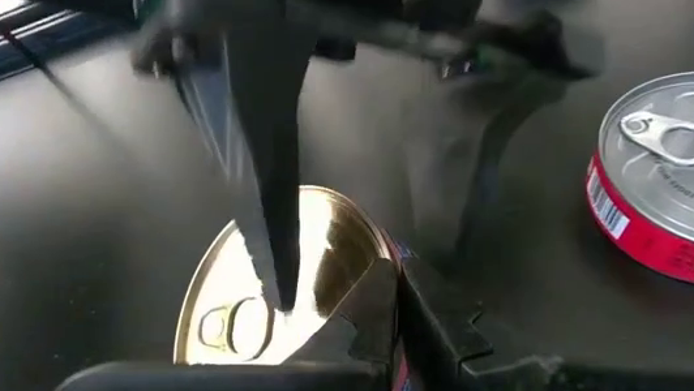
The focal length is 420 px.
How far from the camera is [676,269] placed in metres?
0.152

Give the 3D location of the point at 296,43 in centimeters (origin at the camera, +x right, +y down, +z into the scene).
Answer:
(-1.2, -3.7, 10.5)

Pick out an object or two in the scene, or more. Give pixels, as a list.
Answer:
- gold-topped tin (317, 278)

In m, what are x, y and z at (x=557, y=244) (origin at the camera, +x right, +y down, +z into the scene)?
(0.091, 0.021, 0.178)

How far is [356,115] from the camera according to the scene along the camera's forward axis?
25.1 centimetres

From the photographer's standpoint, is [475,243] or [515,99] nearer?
[515,99]

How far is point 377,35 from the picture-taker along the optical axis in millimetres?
123

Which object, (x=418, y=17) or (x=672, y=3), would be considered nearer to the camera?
(x=418, y=17)

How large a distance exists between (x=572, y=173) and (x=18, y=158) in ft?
1.189

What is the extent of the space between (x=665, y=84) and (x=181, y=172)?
25.3cm

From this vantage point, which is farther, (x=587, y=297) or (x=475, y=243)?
(x=475, y=243)

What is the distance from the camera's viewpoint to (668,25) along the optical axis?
23.1cm

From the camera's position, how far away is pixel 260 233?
105 millimetres

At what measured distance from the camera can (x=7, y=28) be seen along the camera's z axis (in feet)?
1.257

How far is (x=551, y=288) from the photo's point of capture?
0.553 ft

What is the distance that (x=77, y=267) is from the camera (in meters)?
0.239

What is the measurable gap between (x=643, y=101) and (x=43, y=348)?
0.997 feet

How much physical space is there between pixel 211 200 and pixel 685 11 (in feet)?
0.950
